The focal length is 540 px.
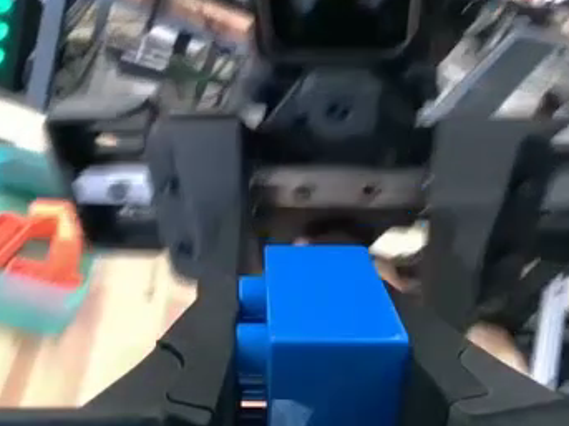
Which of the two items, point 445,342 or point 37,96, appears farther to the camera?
point 37,96

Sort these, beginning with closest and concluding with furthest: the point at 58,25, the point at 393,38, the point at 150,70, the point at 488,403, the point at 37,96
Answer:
the point at 488,403 < the point at 393,38 < the point at 58,25 < the point at 37,96 < the point at 150,70

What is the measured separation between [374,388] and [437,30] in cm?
13.8

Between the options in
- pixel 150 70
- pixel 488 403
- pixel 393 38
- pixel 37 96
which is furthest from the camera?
pixel 150 70

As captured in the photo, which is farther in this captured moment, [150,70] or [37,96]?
[150,70]

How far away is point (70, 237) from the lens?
1.592 ft

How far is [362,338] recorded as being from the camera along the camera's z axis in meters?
0.076

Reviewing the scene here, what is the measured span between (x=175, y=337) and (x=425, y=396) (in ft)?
0.114

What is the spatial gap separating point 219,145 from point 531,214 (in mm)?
106

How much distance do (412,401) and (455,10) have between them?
0.143 m

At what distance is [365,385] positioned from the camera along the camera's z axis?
7.6 centimetres

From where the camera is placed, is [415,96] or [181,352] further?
[415,96]

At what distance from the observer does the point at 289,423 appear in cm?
7.6

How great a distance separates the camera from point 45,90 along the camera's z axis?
165.5 centimetres

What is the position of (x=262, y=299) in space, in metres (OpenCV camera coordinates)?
(-0.004, 0.015, 0.093)

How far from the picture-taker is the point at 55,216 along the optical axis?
0.526m

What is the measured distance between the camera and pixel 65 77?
213.0cm

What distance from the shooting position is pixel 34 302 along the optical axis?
434mm

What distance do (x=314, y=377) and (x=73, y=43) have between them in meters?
2.400

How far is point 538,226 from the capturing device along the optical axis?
18.4 cm

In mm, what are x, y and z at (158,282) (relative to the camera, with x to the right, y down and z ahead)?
(-136, 75, 569)

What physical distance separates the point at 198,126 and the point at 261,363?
116 millimetres

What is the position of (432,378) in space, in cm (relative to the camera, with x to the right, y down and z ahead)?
(1.8, 2.1, 6.8)
